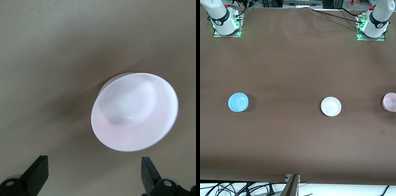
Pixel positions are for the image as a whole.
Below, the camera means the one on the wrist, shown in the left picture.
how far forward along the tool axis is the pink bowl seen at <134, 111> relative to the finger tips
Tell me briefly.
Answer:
Roughly 0.104 meters ahead of the tips.
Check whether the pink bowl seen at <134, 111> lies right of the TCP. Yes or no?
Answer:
Yes
